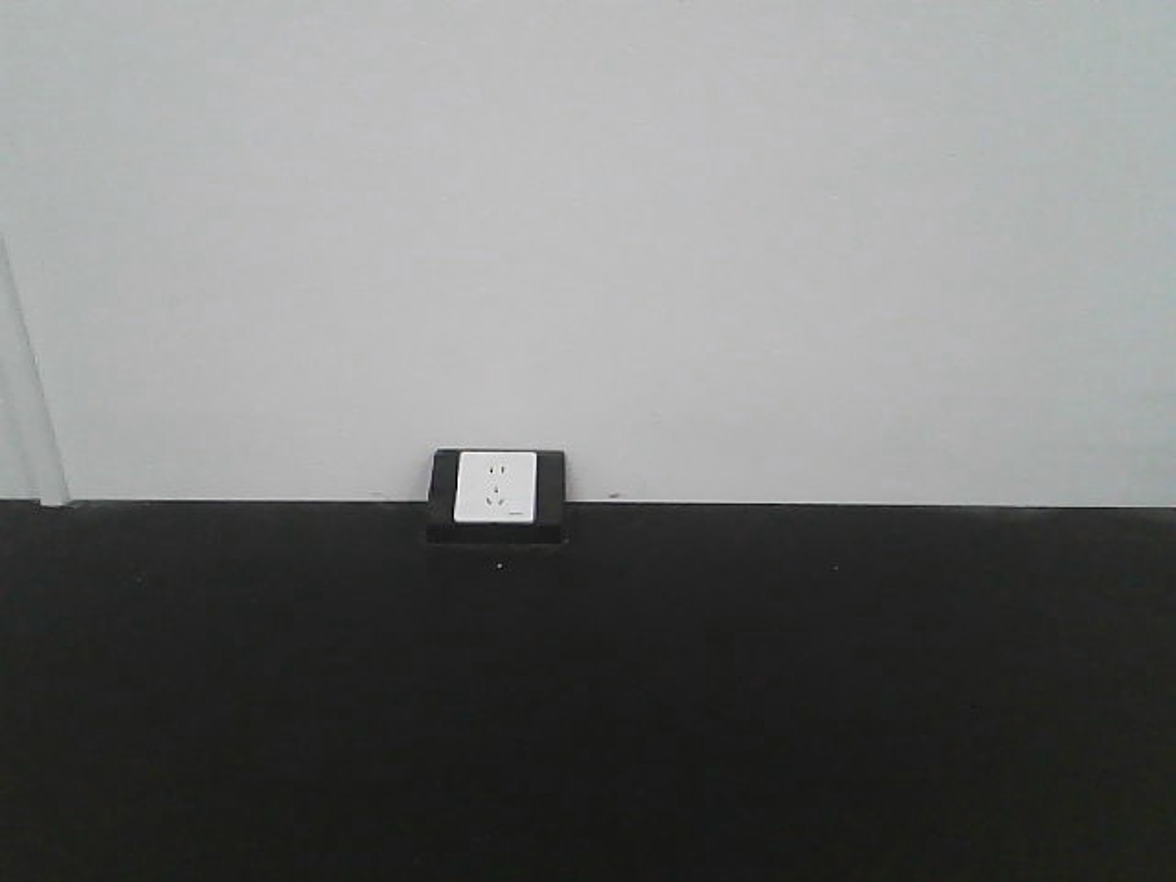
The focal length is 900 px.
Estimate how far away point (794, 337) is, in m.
0.966
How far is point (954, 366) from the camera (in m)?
0.991
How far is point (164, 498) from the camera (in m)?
1.057
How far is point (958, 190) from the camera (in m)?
0.903
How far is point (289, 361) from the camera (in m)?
0.981
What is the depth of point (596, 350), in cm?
97.8
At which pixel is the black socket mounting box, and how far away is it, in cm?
(474, 497), 97.0 cm
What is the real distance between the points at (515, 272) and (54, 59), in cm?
47.0
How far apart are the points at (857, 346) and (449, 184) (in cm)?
45.8
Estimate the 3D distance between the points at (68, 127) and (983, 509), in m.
1.051
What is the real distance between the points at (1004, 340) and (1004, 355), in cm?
1.7
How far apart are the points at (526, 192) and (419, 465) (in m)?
0.335
